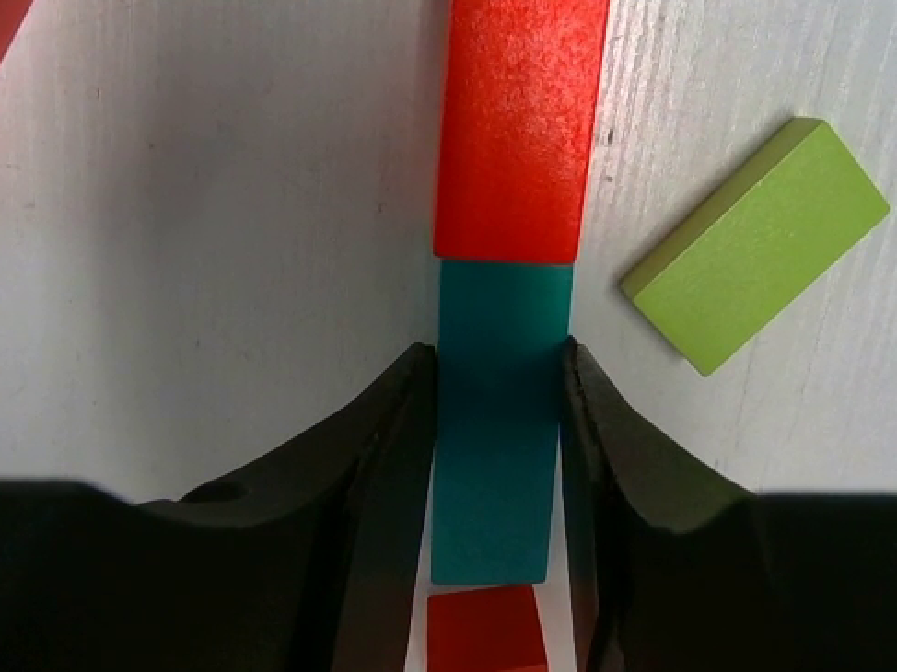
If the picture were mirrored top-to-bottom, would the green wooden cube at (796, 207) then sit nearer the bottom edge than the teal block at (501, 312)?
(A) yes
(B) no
(A)
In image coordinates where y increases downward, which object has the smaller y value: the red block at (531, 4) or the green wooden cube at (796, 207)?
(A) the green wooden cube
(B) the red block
(B)
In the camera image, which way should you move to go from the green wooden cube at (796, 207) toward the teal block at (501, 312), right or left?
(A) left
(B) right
(A)
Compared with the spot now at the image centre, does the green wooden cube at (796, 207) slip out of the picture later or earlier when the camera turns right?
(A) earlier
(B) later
(B)
